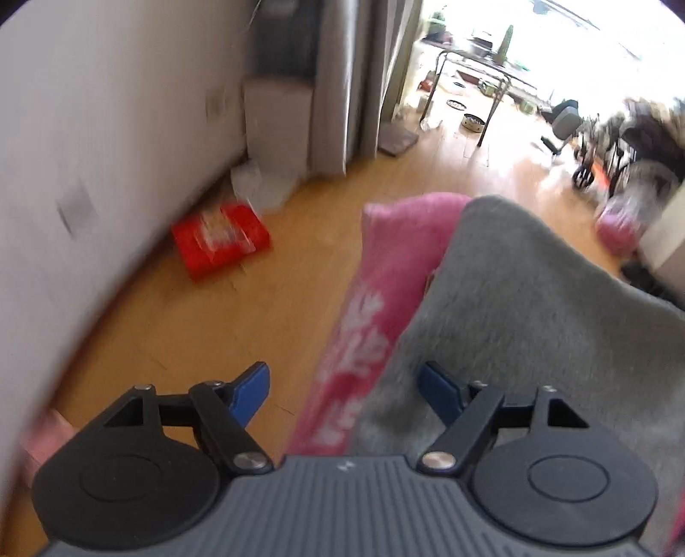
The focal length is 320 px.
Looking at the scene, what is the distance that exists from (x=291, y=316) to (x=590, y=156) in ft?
6.183

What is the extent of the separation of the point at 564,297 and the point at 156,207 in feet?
3.041

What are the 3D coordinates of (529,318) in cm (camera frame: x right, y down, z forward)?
(11.5, 1.5, 17.6)

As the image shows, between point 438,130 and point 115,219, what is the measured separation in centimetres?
151.8

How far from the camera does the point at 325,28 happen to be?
67.8 centimetres

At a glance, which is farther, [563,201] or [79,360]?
[563,201]

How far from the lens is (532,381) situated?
0.531 ft

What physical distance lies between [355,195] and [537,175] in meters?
1.118

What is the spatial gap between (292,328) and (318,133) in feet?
2.110

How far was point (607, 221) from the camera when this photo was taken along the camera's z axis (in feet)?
3.839

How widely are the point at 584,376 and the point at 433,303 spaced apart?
0.376 ft

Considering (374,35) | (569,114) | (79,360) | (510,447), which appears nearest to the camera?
(510,447)

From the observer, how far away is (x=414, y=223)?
32.9cm

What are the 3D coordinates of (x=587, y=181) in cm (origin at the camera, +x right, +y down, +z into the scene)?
(144.3, -67.9, 141.6)

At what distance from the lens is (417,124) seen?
1.479 meters

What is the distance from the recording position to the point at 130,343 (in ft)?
2.244

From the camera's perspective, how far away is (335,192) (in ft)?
3.505

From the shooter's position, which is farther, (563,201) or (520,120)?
(520,120)

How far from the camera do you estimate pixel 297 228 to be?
3.131 feet

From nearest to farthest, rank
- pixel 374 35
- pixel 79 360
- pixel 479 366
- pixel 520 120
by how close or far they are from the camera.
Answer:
pixel 479 366, pixel 79 360, pixel 374 35, pixel 520 120

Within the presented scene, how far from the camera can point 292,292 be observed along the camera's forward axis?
830mm

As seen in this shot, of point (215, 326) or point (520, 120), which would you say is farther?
point (520, 120)

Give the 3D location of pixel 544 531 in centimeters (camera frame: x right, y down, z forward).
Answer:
(3.4, 4.0, 3.5)
